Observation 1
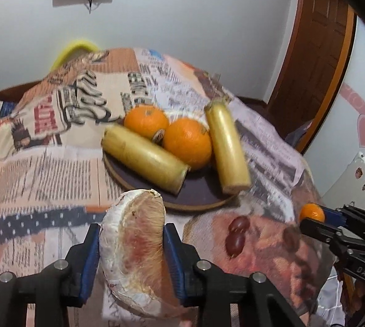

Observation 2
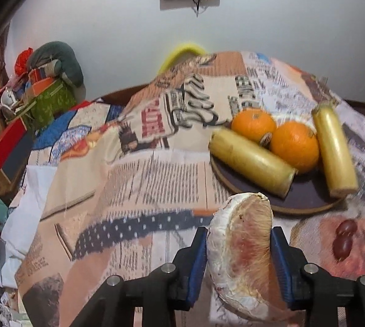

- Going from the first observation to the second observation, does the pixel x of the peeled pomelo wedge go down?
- no
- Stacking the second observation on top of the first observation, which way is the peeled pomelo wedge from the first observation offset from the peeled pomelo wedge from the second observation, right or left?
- left
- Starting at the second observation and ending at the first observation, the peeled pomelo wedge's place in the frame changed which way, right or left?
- left
